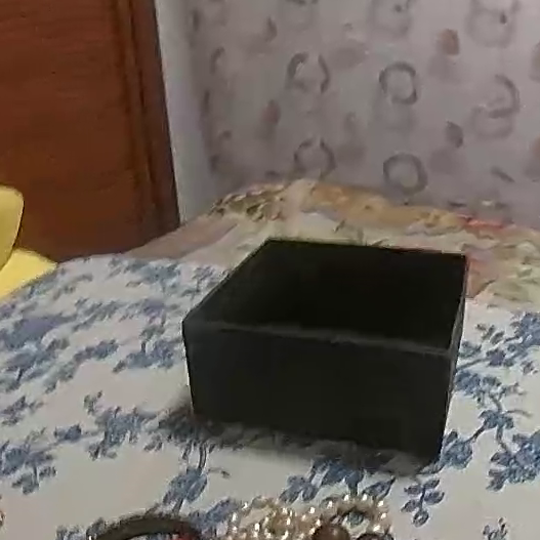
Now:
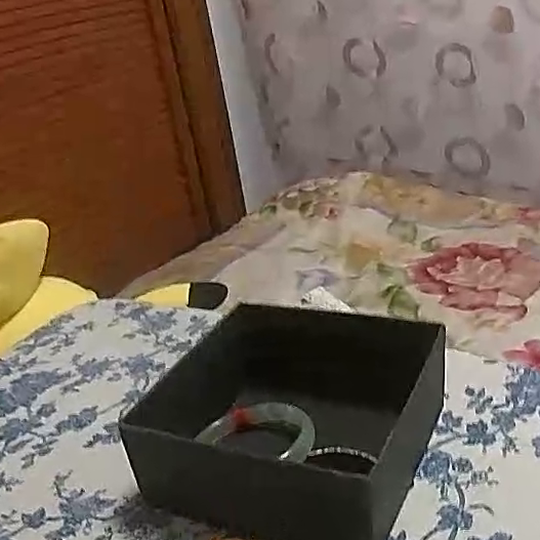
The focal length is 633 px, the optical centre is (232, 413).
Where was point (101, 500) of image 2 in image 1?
[142, 414]
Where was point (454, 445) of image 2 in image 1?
[479, 366]
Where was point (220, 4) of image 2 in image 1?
[171, 15]
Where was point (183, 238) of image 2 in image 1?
[128, 237]
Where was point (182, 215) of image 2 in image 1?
[128, 215]
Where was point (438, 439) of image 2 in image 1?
[463, 361]
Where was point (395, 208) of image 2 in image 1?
[341, 213]
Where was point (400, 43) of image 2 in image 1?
[345, 60]
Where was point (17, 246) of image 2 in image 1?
out of view
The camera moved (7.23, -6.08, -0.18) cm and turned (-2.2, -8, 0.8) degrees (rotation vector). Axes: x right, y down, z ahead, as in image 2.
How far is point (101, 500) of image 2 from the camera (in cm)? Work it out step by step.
Match in image 1: (142, 414)
Lens distortion: small
Corrected for the turn = (142, 414) rotated by (2.2, 8, -0.8) degrees = (231, 390)
Shift in x = 231 - 101 = 130 px
Pixels from centre = 231 - 232 = -1 px
Depth = (focal length * move right - pixels from centre * move ahead) / shift = (633 * 7.23 - (-1) * (-0.18)) / 130 = (4576.59 - 0.18) / 130 = 4576.41 / 130 = 35.2 cm
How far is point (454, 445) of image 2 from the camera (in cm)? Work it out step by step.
Match in image 1: (479, 366)
Lens distortion: too large to triangulate
Estimated depth ~ 32.9 cm
